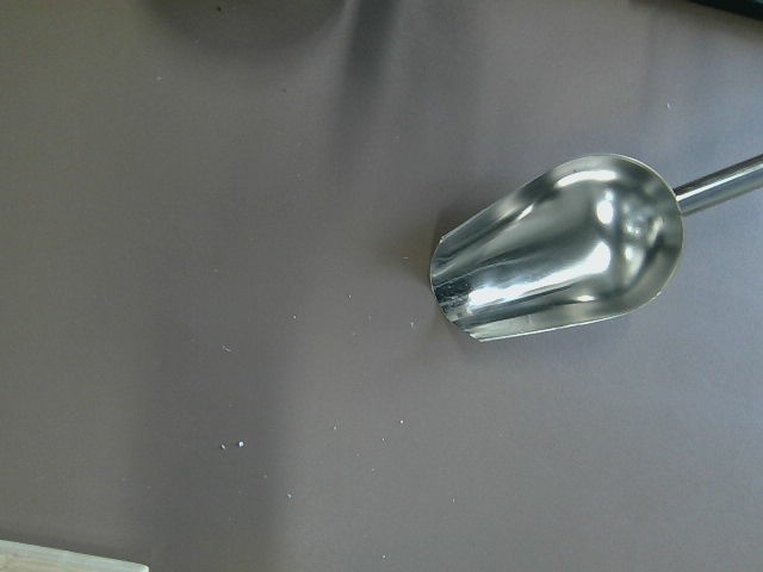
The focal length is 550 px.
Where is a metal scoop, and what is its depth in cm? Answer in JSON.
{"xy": [560, 244], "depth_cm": 33.6}
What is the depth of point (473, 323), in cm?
34.8
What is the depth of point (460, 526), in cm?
35.8
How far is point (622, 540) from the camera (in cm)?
36.6
